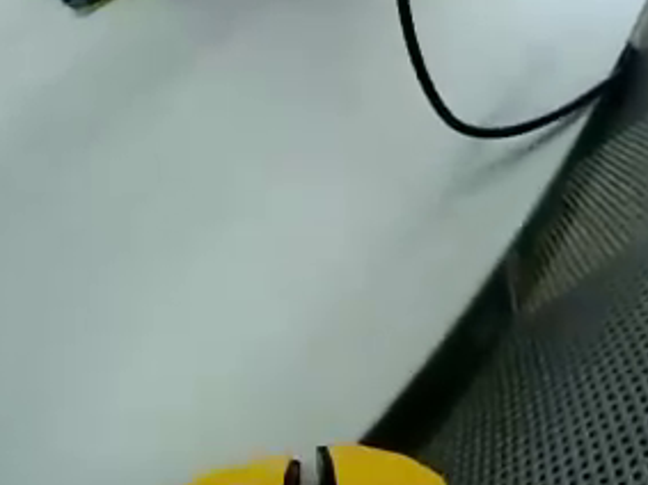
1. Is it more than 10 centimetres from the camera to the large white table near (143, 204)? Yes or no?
yes
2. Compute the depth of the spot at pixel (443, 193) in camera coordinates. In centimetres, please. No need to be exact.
17 centimetres
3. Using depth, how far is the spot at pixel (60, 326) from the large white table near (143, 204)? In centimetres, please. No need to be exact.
6 centimetres
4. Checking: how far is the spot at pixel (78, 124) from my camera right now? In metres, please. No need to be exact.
0.20 metres
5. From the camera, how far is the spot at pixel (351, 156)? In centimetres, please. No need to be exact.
18 centimetres
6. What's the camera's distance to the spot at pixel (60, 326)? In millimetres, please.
152 millimetres
